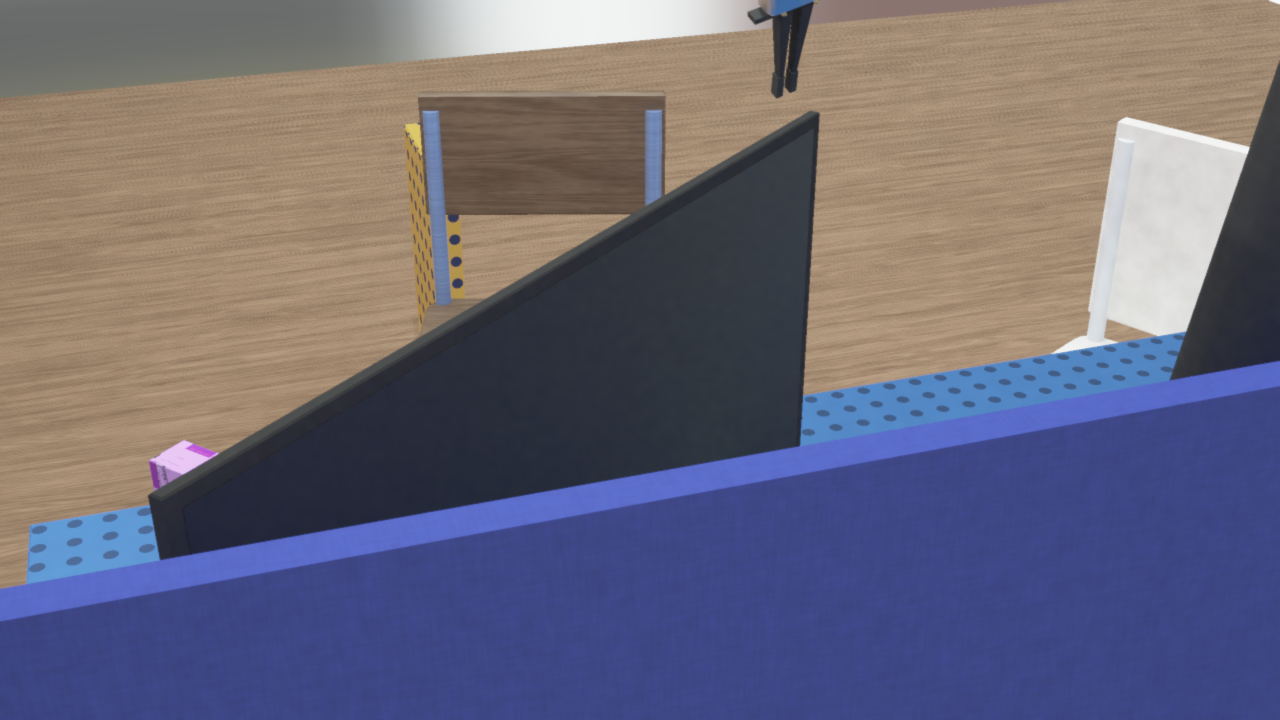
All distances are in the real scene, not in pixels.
Measure how far point (x=730, y=434) and point (x=613, y=212) are from each other. 160.4 centimeters
Find the distance between point (x=1093, y=524) and point (x=1138, y=324). 191.6 centimeters
please estimate depth for point (x=1219, y=634) 72.3 centimeters
Point (x=1219, y=634) from point (x=1097, y=465), distance? 14.6 centimeters
Which of the two, point (x=1097, y=465) or point (x=613, y=212), is further from the camera? Point (x=613, y=212)
From the camera, how far is point (x=730, y=434)? 101.6 centimeters
What's the distance from my viewpoint to point (x=1138, y=324)? 246.3 centimeters
What's the distance from my viewpoint to point (x=1093, y=524)? 66.0 centimeters
